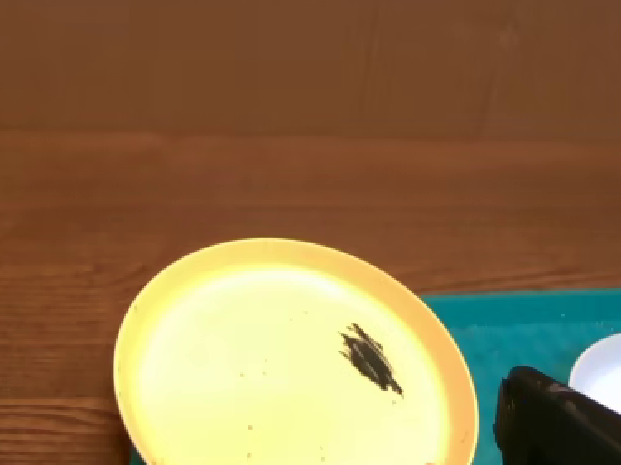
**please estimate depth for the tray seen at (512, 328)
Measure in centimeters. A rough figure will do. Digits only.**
35

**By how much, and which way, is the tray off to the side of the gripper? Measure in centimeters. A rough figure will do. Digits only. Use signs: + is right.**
18

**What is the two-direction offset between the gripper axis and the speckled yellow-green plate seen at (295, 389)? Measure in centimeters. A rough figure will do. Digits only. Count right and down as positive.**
(3, 14)

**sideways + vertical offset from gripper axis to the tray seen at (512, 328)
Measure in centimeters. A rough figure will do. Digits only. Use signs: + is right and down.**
(18, 16)

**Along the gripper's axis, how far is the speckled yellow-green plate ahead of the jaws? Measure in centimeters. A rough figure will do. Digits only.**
14

